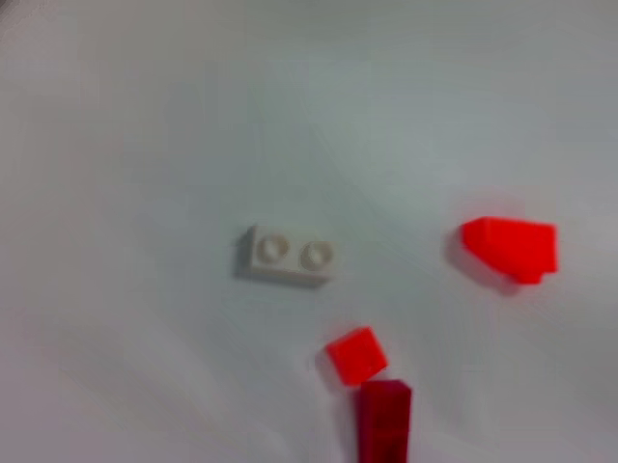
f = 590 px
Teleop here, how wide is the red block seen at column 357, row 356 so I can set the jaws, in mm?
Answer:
17 mm
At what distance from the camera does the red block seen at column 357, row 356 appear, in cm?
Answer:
20 cm
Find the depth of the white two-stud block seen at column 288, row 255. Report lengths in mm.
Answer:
201 mm
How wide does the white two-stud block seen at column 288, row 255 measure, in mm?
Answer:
17 mm
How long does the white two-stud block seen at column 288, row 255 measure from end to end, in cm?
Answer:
3 cm
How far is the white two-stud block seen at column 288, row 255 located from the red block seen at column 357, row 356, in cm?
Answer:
4 cm
